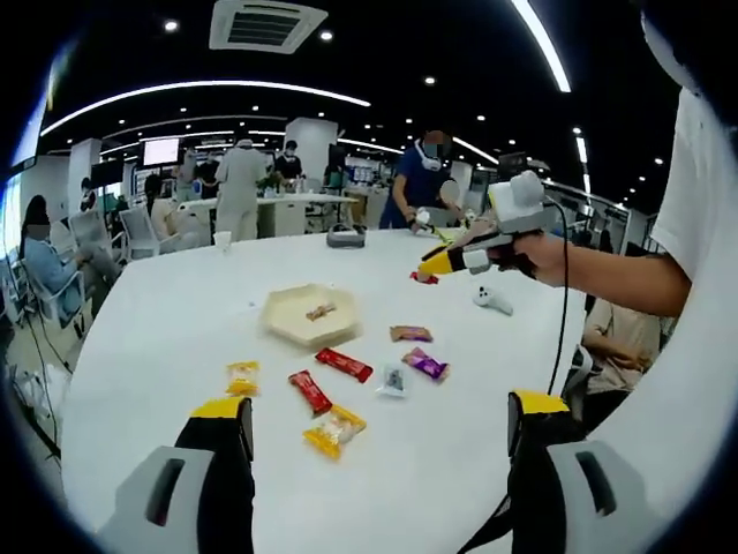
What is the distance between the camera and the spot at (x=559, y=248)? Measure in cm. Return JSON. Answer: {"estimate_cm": 24.8}
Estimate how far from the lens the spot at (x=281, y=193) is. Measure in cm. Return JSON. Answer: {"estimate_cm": 306.3}
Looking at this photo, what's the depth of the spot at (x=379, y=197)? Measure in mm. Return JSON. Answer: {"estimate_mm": 4747}
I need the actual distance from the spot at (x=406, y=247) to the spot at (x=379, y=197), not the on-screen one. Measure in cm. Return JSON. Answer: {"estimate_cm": 391.9}
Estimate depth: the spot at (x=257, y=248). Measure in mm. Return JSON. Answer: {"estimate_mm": 901}
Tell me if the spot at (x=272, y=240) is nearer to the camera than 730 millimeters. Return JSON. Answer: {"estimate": false}
